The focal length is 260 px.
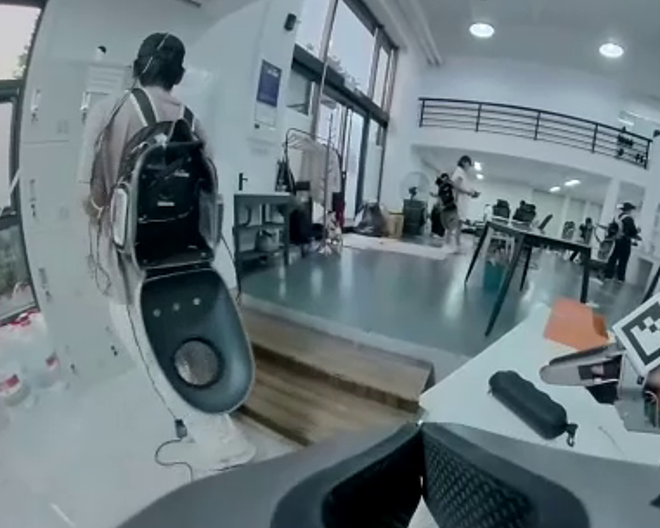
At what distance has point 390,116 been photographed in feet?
18.662

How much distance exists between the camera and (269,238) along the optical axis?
289.8 centimetres

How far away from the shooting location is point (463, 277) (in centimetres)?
283.8

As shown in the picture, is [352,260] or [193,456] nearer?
[193,456]

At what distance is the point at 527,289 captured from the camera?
247.8 cm

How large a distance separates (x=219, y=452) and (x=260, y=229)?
2.199m

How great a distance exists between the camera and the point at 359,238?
4718mm

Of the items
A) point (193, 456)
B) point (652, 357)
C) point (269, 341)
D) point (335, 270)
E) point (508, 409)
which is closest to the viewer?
point (652, 357)

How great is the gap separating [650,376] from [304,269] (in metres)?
2.853

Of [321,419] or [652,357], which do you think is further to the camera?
[321,419]

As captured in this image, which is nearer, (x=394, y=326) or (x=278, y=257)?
(x=394, y=326)

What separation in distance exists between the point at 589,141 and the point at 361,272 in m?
5.995

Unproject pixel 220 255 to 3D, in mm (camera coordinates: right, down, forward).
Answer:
(-870, -79, 2152)

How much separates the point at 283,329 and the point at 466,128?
6.154 metres

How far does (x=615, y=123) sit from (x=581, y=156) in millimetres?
1221

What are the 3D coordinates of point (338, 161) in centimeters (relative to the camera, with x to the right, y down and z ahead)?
(7.7, -140.3, 360.4)

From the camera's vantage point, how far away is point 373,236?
501.7cm

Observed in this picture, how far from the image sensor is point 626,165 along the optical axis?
325.4cm

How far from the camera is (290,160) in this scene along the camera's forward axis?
3382 millimetres

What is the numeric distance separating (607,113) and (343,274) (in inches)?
266.44

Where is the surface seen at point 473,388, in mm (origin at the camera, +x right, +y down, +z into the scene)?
(272, 246, 420)

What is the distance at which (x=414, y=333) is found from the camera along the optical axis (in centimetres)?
161.4

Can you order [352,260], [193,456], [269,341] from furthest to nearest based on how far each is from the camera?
1. [352,260]
2. [269,341]
3. [193,456]
